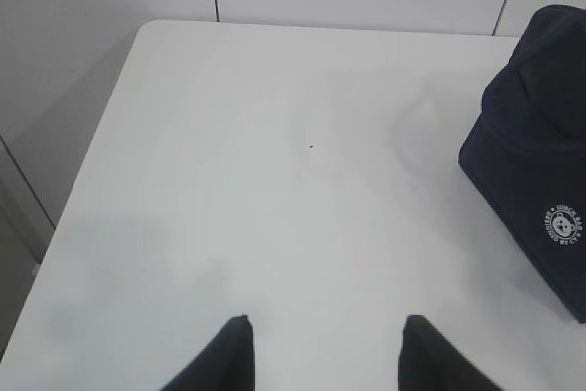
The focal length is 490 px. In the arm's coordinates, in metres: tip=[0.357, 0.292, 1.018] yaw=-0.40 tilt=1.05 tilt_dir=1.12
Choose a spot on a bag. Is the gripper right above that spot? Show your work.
Bag: pixel (567, 149)
Spot straight below the gripper: below the image
Offset right in the image ≈ 0.180 m
Offset up in the image ≈ 0.203 m
Image right, in the arm's axes = (cos(yaw), sin(yaw)) = (cos(-0.40), sin(-0.40)) = (0.921, -0.389)
Image up, in the arm's axes = (-sin(yaw), cos(yaw)) = (0.389, 0.921)
Move = offset right · image right + offset up · image up = 0.180 · (0.921, -0.389) + 0.203 · (0.389, 0.921) = (0.245, 0.117) m
Target = tip + move = (0.357, 0.292) + (0.245, 0.117) = (0.602, 0.409) m
Length of the move = √(0.245² + 0.117²) = 0.272 m
Lined up (within 0.02 m)? 0.272 ≥ 0.02, so no
